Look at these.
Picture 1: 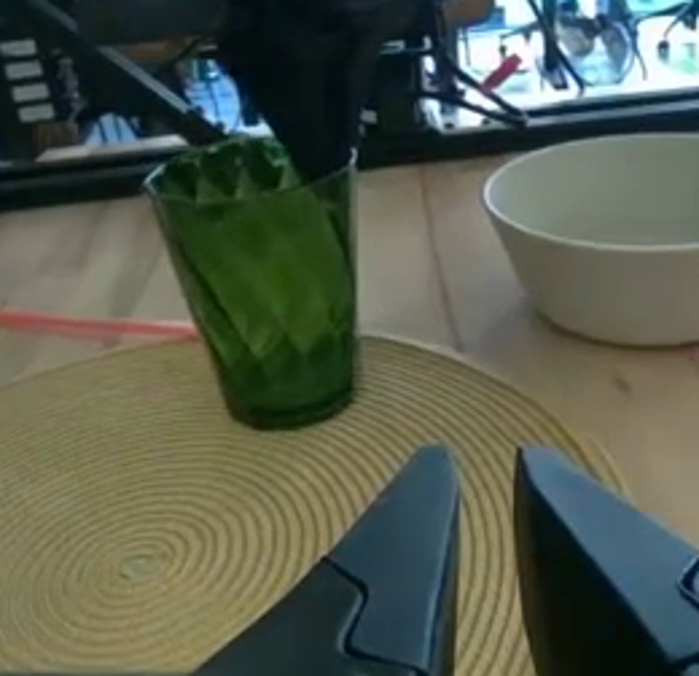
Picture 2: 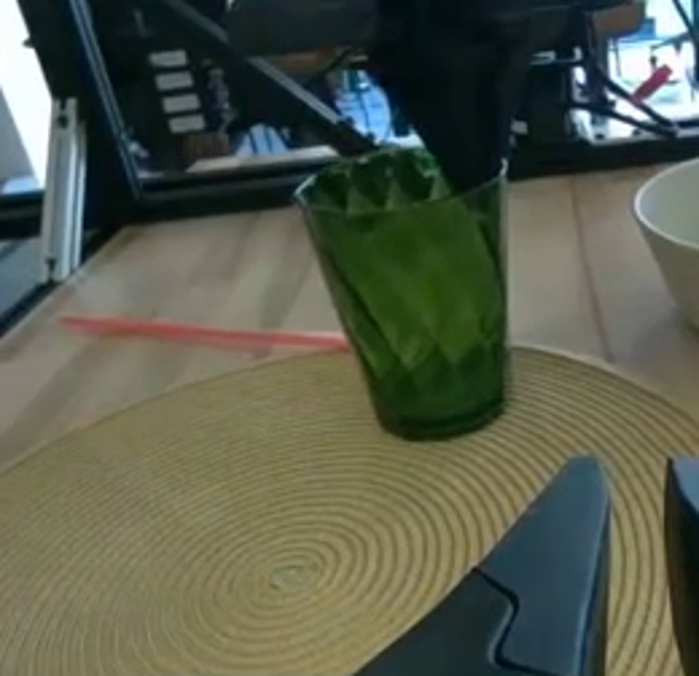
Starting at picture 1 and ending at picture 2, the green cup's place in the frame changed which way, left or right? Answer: right
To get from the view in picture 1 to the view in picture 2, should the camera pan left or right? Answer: left
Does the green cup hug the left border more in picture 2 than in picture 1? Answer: no
